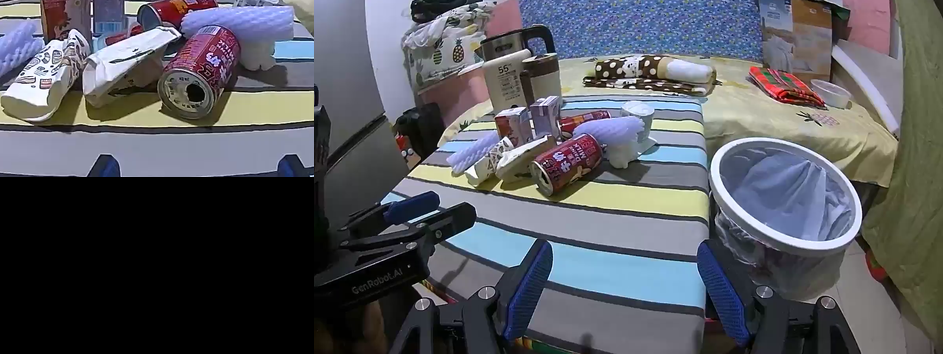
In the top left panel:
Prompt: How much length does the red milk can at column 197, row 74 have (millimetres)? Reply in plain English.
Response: From one end to the other, the red milk can at column 197, row 74 is roughly 90 millimetres.

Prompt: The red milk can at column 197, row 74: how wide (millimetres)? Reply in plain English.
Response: To grasp the red milk can at column 197, row 74, the gripper must open about 46 millimetres.

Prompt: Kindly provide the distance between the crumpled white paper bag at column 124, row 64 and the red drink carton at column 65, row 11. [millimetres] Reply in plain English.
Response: The 3D distance between the crumpled white paper bag at column 124, row 64 and the red drink carton at column 65, row 11 comes to 107 millimetres.

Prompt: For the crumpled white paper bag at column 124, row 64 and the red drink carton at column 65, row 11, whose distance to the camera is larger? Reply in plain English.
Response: Comparing the red drink carton at column 65, row 11 and the crumpled white paper bag at column 124, row 64, the more distant object is the red drink carton.

